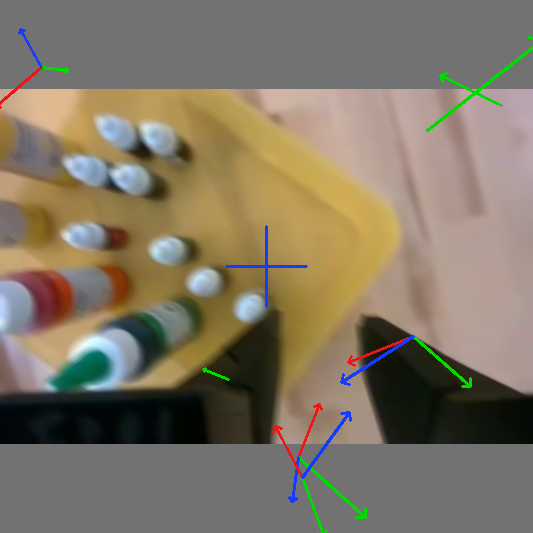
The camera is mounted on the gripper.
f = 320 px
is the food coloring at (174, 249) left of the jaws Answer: Yes
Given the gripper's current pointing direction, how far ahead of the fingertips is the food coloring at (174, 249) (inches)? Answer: Roughly 3.8 in
